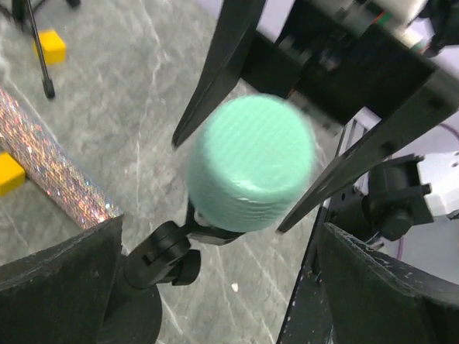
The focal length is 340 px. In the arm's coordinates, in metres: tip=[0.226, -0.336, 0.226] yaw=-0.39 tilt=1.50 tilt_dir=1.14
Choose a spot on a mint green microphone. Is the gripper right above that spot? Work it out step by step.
Mint green microphone: at (253, 155)
Spot straight below the gripper: (219, 227)
Error right in the picture ~ -0.016 m, after correcting for the viewing angle (in raw pixels, the point is right of the landing spot)
Error up in the picture ~ -0.005 m, after correcting for the viewing angle (in raw pixels, the point is above the landing spot)
Picture right, in the arm's axes = (cos(yaw), sin(yaw)) = (cos(-0.39), sin(-0.39)) = (0.925, -0.380)
Picture up, in the arm's axes = (-sin(yaw), cos(yaw)) = (0.380, 0.925)
Move = error right * picture right + error up * picture up = -0.016 * (0.925, -0.380) + (-0.005) * (0.380, 0.925) = (-0.017, 0.001) m
New position = tip + move = (0.226, -0.336) + (-0.017, 0.001) = (0.209, -0.335) m
Length of the move = sqrt((-0.017)**2 + 0.001**2) = 0.017 m
Lined up (within 0.02 m)? 0.017 < 0.02, so yes
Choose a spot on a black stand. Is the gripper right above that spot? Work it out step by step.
Black stand: at (18, 17)
Spot straight below the gripper: (219, 227)
Error right in the picture ~ -0.180 m
Error up in the picture ~ 0.304 m
Picture right, in the arm's axes = (cos(yaw), sin(yaw)) = (cos(-0.39), sin(-0.39)) = (0.925, -0.380)
Picture up, in the arm's axes = (-sin(yaw), cos(yaw)) = (0.380, 0.925)
Move = error right * picture right + error up * picture up = -0.180 * (0.925, -0.380) + 0.304 * (0.380, 0.925) = (-0.051, 0.350) m
New position = tip + move = (0.226, -0.336) + (-0.051, 0.350) = (0.175, 0.014) m
Length of the move = sqrt((-0.051)**2 + 0.350**2) = 0.354 m
Lined up (within 0.02 m)? 0.354 >= 0.02, so no
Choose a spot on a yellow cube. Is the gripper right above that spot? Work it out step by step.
Yellow cube: at (2, 170)
Spot straight below the gripper: (219, 227)
Error right in the picture ~ -0.126 m
Error up in the picture ~ 0.107 m
Picture right, in the arm's axes = (cos(yaw), sin(yaw)) = (cos(-0.39), sin(-0.39)) = (0.925, -0.380)
Picture up, in the arm's axes = (-sin(yaw), cos(yaw)) = (0.380, 0.925)
Move = error right * picture right + error up * picture up = -0.126 * (0.925, -0.380) + 0.107 * (0.380, 0.925) = (-0.076, 0.147) m
New position = tip + move = (0.226, -0.336) + (-0.076, 0.147) = (0.150, -0.189) m
Length of the move = sqrt((-0.076)**2 + 0.147**2) = 0.165 m
Lined up (within 0.02 m)? 0.165 >= 0.02, so no
